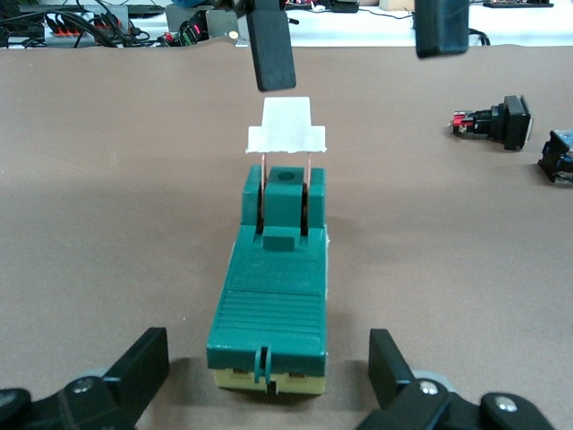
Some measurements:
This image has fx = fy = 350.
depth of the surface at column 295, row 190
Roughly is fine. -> 0.17 m.
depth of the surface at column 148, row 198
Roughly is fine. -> 0.25 m.
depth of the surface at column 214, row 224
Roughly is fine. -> 0.23 m.
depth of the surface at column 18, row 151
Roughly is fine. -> 0.31 m.
